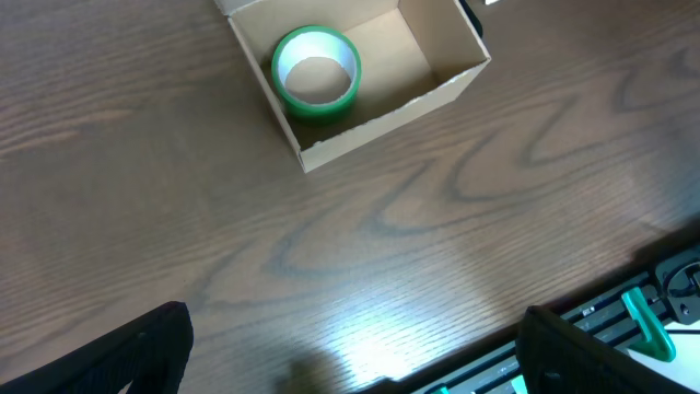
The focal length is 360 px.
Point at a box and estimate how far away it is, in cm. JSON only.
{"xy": [413, 37], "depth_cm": 41.6}
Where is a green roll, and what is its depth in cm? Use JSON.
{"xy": [314, 42], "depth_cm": 37.5}
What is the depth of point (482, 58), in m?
0.32
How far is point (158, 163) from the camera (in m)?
0.38
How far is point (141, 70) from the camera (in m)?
0.39
